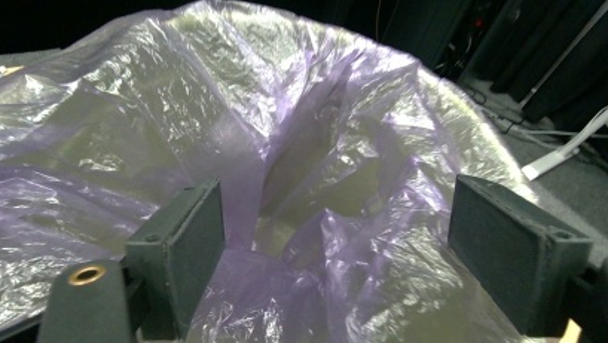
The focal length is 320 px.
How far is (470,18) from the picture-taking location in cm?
148.9

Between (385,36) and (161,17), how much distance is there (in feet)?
4.967

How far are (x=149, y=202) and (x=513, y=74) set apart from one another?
218.9 centimetres

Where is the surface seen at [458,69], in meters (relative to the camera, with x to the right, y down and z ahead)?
(0.765, -0.508, 1.583)

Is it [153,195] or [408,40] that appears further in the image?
[408,40]

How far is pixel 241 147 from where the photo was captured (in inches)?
5.80

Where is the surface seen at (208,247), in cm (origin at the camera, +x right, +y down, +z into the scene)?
(-2.6, 2.0, 8.8)

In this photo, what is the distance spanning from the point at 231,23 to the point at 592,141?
6.770 feet

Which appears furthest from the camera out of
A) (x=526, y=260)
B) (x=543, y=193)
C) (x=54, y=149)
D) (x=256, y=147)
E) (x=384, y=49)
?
(x=543, y=193)

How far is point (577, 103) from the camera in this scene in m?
1.616

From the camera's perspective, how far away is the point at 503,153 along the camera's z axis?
0.496 ft

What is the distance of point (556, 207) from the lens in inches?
54.21

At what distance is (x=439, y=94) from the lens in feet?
0.596

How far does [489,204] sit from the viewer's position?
0.263ft

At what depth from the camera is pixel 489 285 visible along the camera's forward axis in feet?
0.266

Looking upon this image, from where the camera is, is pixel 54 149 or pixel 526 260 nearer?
pixel 526 260

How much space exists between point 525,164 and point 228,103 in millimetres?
1751

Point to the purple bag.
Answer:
[305, 162]
